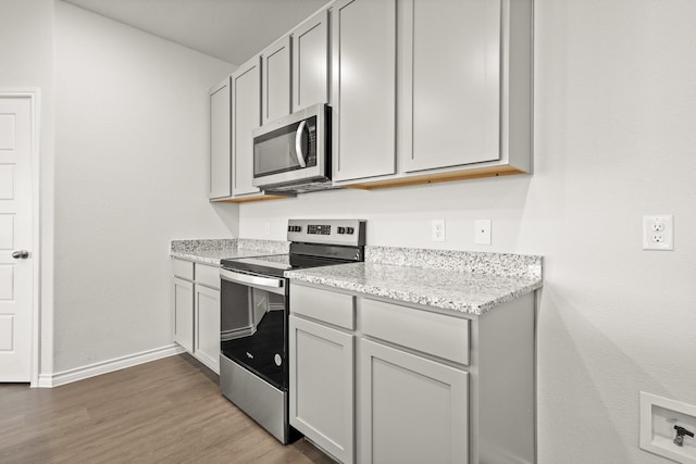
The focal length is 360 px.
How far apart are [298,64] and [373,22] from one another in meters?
0.65

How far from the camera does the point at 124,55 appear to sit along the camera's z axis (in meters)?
2.81

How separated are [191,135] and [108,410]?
2.23 metres

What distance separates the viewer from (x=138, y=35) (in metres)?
2.88

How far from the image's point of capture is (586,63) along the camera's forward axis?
55.1 inches

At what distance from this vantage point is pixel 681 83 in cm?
120

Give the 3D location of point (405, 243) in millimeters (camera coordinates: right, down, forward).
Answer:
(322, 67, 2002)

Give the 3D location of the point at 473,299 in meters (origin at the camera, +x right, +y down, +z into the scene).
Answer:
(0.40, 0.21, 1.13)

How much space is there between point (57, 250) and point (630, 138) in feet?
11.0

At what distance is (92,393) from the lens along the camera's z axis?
238 cm

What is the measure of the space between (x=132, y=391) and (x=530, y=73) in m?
3.00

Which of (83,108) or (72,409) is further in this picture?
(83,108)

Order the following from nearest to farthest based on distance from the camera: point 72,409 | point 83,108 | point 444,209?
point 444,209
point 72,409
point 83,108

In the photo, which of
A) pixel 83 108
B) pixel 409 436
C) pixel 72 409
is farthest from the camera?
pixel 83 108

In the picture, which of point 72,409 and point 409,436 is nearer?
point 409,436

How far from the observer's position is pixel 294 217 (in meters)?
2.81

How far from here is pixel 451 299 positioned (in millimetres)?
1131

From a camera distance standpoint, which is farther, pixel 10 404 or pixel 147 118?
pixel 147 118

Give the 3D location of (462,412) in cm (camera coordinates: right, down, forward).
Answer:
(36, 57, 112)

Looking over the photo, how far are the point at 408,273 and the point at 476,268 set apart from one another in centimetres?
32

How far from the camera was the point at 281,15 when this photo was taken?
2.63 metres

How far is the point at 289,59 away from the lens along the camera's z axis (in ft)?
7.61

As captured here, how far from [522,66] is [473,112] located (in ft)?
0.93
